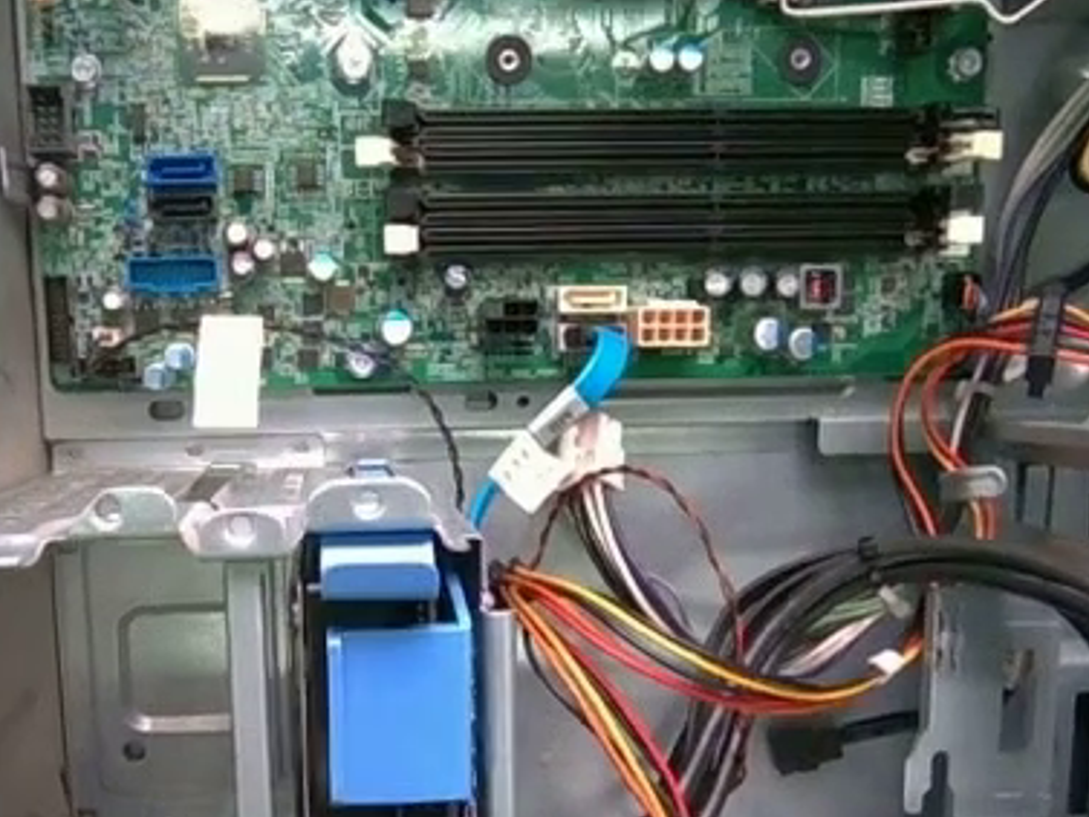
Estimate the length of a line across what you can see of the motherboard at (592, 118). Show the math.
True span ≈ 23.6 cm
Edges: (27, 118), (986, 118)
Span in pixels = 986 - 27 = 959 px
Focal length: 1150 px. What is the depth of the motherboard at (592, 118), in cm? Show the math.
Distance = focal length · true span / span in pixels = 1150 · 23.6 / 959 = 28.3 cm
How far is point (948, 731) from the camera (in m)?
0.28
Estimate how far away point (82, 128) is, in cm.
28.2
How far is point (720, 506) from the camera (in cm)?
32.0
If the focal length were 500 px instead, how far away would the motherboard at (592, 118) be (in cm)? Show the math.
Distance = focal length · true span / span in pixels = 500 · 23.6 / 959 = 12.3 cm
